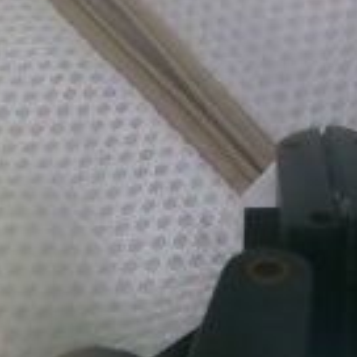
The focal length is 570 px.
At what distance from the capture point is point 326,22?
0.350 ft

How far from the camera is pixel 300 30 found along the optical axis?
0.352 feet

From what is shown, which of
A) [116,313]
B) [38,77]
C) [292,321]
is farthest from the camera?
[38,77]

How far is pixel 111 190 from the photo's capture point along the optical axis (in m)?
0.100

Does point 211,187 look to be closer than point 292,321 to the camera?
No

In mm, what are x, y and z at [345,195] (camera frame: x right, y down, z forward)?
(23, 2, 75)

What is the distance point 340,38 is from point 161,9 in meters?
0.040

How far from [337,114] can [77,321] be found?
55mm

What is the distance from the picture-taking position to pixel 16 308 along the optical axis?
3.67 inches

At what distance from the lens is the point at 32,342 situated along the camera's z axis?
0.090 metres

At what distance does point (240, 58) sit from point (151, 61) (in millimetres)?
19

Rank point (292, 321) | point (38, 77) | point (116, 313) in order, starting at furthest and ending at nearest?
point (38, 77), point (116, 313), point (292, 321)

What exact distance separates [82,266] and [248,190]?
29 millimetres

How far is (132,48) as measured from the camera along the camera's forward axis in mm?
120

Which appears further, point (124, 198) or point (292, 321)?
point (124, 198)

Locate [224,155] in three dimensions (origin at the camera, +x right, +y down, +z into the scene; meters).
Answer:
(0.008, -0.004, 0.100)

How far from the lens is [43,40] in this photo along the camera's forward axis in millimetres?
120

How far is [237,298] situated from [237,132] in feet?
0.148

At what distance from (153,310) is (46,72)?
0.051 m

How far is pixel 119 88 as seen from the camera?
0.108m

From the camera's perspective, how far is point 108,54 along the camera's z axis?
0.119 metres

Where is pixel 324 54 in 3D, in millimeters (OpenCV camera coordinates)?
(28, -24, 104)
